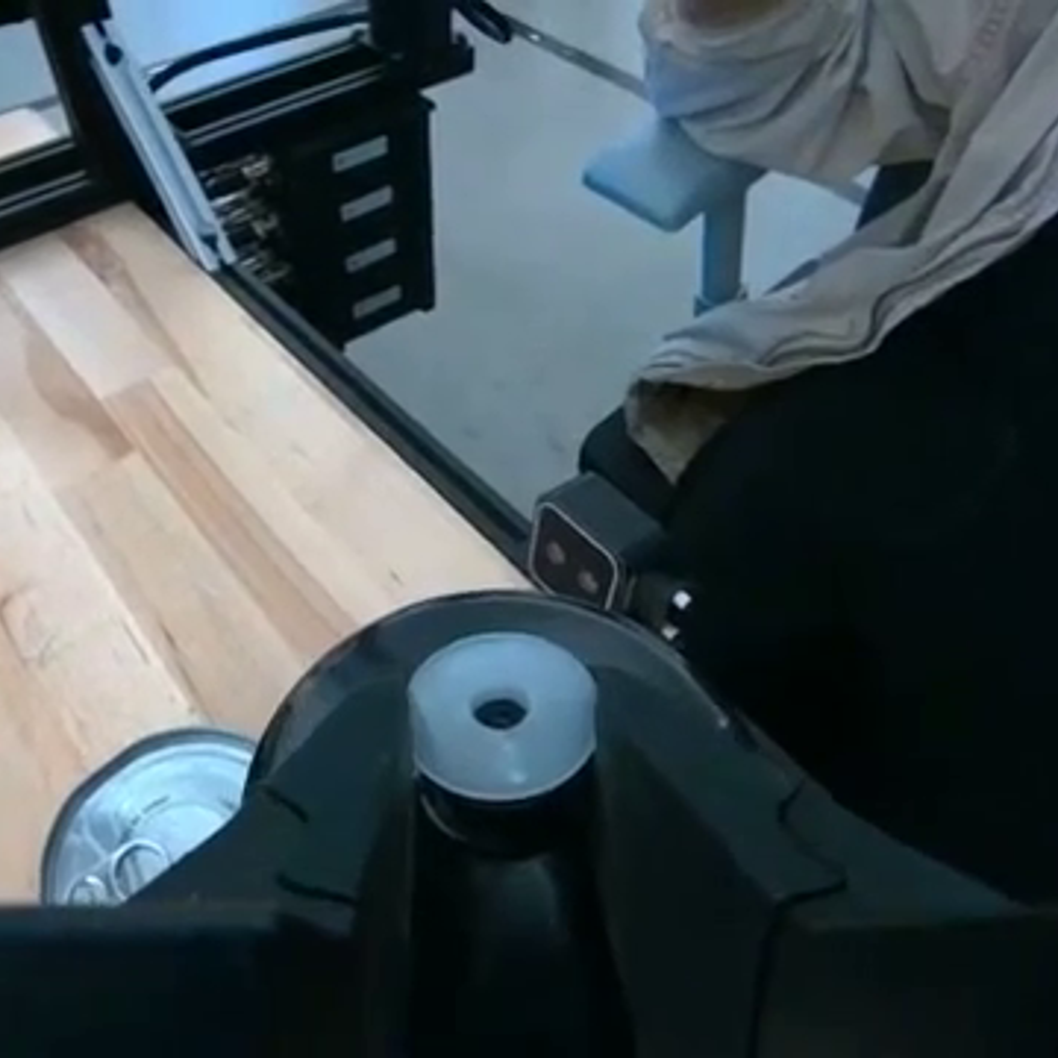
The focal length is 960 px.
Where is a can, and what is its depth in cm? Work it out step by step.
Location: (157, 803)
Edge pixels: (41, 889), (240, 738)
Apparent size = √((240 - 41)² + (889 - 738)²) = 250 px
Physical size ≈ 7.5 cm
Depth = focal length · physical size / apparent size = 960 · 7.5 / 250 = 28.8 cm
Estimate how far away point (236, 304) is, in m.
0.533
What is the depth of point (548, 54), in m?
2.594
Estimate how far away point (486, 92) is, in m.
2.417
